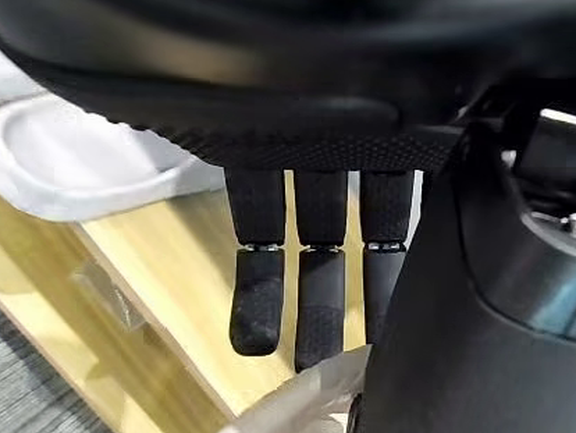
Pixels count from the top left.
Operator: Taking point (418, 156) as the reference, how far behind it is point (312, 238) in depth?
Robot: That's about 2.9 inches.
Operator: Taking point (509, 242) as the reference, how far behind it is point (342, 151) in depth?
Robot: That's about 1.0 inches.
Operator: Taking point (470, 354) as the reference, how far behind it is point (188, 305) in depth?
Robot: That's about 10.6 inches.
Operator: I want to know how far point (188, 305) is from point (418, 156).
Robot: Roughly 11.0 inches in a straight line.
Operator: What is the distance between the camera and point (508, 380)?
Robot: That's 2.3 inches.
Operator: Let me check the distance from point (312, 238) to point (470, 354).
Robot: Looks like 3.7 inches.
